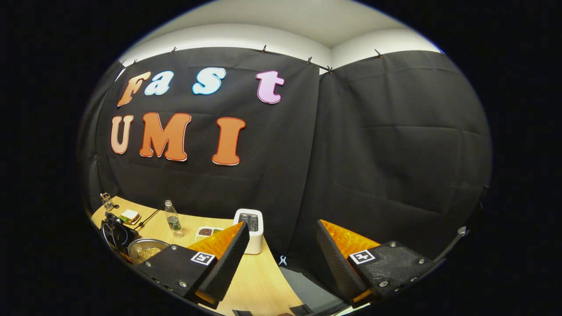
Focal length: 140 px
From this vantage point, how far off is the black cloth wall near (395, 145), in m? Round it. Roughly 0.42 m
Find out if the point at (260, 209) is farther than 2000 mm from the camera No
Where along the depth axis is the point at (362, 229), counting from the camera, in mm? Roughly 474 mm
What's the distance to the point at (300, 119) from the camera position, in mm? Roughly 792 mm
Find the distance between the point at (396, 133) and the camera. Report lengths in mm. Roughly 412 mm
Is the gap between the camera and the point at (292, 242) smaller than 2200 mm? Yes
